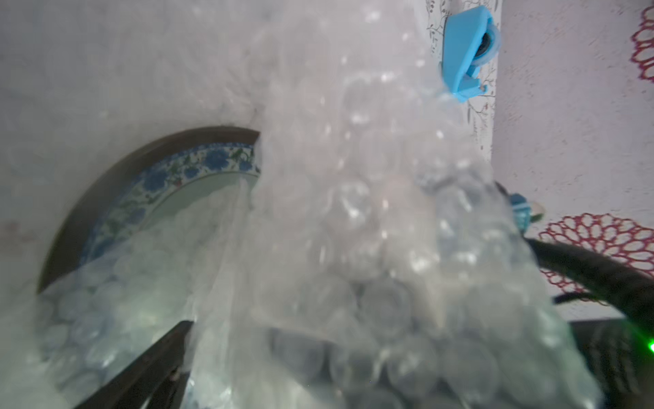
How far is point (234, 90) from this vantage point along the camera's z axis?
127mm

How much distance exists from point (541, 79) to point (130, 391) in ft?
2.327

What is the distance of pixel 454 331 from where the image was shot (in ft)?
0.244

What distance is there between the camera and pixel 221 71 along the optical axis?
0.400 ft

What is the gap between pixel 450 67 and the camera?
28.8cm

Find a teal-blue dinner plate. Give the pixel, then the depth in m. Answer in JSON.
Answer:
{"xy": [117, 198], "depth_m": 0.101}

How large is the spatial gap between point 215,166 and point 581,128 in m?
0.650

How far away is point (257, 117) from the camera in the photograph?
137 millimetres

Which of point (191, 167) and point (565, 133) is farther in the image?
point (565, 133)

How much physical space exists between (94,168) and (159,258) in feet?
0.151

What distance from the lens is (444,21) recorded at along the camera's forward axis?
0.274 metres

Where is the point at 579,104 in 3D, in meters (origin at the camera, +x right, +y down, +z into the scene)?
(0.503, -0.173, 0.432)

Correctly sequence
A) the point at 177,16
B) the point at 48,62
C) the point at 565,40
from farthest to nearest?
the point at 565,40, the point at 177,16, the point at 48,62

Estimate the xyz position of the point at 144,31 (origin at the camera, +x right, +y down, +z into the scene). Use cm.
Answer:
(-7.5, -7.1, 10.1)

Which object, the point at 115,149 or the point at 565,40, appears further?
the point at 565,40

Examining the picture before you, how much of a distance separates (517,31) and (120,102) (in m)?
0.700

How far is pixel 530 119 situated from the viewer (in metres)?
0.484

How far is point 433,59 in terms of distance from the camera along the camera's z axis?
0.261m
